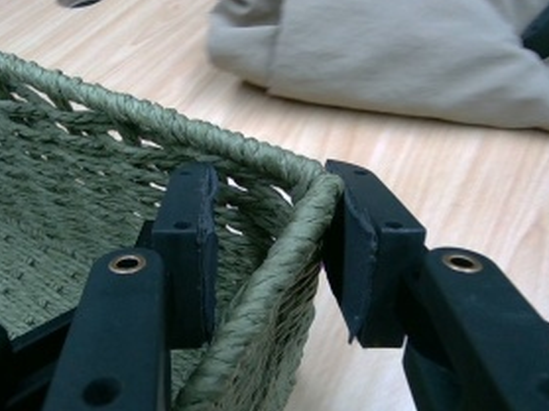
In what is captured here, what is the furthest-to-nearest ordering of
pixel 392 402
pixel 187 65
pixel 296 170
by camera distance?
pixel 187 65, pixel 392 402, pixel 296 170

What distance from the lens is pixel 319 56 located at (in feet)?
0.818

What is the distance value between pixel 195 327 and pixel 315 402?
11.2 cm

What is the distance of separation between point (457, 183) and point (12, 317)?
0.233m

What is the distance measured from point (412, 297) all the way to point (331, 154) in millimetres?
182

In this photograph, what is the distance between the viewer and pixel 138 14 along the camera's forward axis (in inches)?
14.19

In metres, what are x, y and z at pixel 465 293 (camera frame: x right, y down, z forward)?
(0.029, 0.014, 0.069)

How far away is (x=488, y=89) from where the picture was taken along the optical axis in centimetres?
24.9

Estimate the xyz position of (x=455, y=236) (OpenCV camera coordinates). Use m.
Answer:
(0.089, 0.016, 0.218)

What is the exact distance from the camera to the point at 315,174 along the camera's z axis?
102 mm

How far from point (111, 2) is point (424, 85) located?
11.29 inches

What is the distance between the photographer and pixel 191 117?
277 millimetres

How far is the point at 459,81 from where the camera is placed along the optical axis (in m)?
0.250

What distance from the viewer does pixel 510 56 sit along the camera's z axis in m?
0.249

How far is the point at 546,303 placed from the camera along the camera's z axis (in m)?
0.196

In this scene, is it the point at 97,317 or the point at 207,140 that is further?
the point at 207,140

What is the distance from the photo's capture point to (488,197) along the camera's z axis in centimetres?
23.3

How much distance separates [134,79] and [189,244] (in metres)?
0.263

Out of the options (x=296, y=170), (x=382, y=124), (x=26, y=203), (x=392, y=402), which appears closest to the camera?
(x=296, y=170)

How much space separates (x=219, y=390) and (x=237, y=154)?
59mm

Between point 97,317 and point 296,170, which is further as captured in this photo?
point 296,170

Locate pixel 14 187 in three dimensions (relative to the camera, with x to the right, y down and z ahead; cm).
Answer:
(-11.9, -0.8, 18.6)

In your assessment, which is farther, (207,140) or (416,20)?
(416,20)
